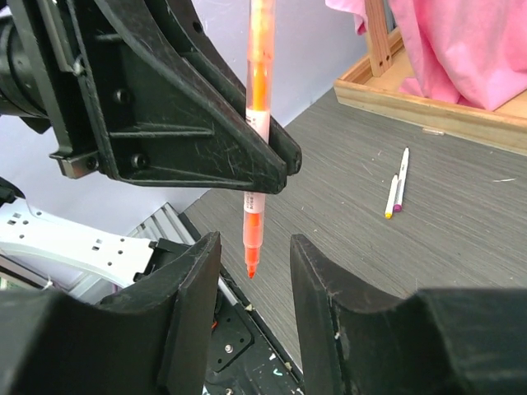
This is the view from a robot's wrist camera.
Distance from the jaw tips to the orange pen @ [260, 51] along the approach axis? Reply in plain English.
Projected onto the approach axis, the distance from the fingertips to the orange pen @ [260, 51] comes to 37 mm.

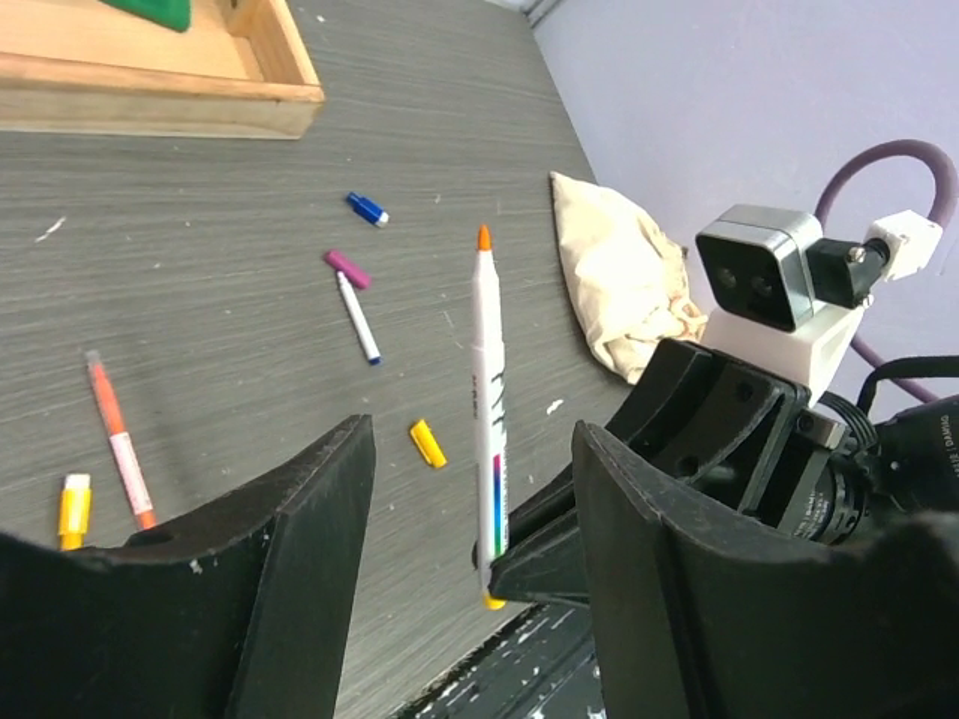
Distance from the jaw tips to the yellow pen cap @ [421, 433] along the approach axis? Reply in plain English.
Projected onto the approach axis, the distance from the fingertips to the yellow pen cap @ [421, 433] comes to 180 mm.

